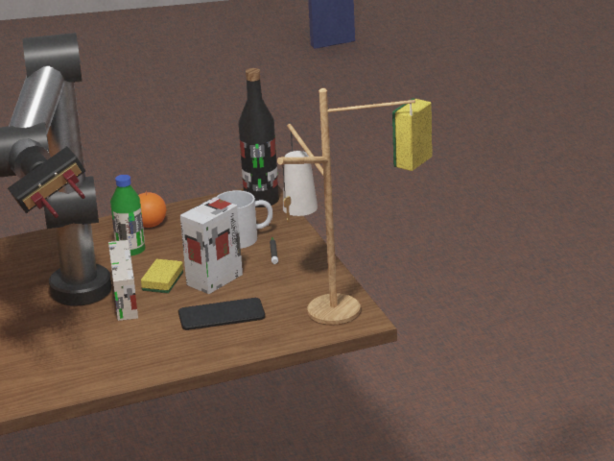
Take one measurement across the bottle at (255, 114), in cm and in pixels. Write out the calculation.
True size ≈ 29.2 cm
Endpoints: (252, 68), (261, 200)
Apparent size = √((261 - 252)² + (200 - 68)²) = 132 px
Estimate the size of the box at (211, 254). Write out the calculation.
True size ≈ 17.6 cm
Endpoints: (208, 200), (214, 289)
Apparent size = √((214 - 208)² + (289 - 200)²) = 89 px
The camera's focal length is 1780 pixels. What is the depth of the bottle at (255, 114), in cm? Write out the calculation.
Depth = focal length · true size / apparent size = 1780 · 29.2 / 132 = 393.8 cm
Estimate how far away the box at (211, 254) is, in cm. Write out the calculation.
Depth = focal length · true size / apparent size = 1780 · 17.6 / 89 = 352.0 cm
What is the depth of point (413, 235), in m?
5.068
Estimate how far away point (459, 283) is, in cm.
481.2
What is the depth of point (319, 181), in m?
5.405
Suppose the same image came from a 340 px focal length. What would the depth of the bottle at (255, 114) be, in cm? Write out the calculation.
Depth = focal length · true size / apparent size = 340 · 29.2 / 132 = 75.2 cm
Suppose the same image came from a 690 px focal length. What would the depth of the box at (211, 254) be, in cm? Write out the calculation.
Depth = focal length · true size / apparent size = 690 · 17.6 / 89 = 136.4 cm
